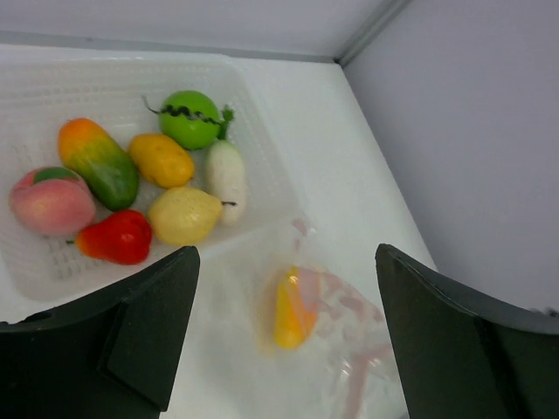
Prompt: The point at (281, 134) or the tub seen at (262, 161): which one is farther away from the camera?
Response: The point at (281, 134)

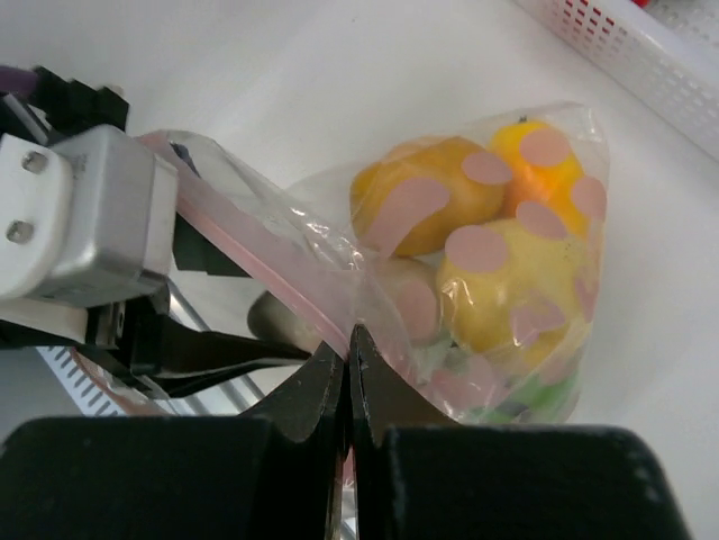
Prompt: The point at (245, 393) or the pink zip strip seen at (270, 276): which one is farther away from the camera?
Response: The point at (245, 393)

